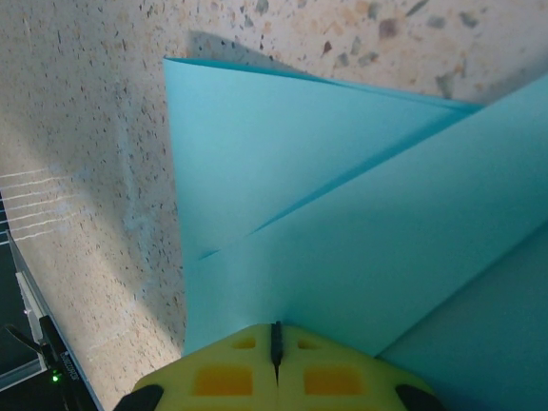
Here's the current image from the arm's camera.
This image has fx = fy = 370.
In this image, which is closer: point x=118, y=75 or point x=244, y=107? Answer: point x=244, y=107
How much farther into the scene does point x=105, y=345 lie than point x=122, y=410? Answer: approximately 19.8 cm
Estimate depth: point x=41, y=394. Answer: approximately 36.4 cm
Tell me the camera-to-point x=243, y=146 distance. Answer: approximately 8.7 cm
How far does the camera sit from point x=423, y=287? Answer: approximately 6.2 cm
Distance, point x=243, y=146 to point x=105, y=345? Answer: approximately 22.9 cm
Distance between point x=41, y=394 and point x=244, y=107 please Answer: approximately 41.7 cm
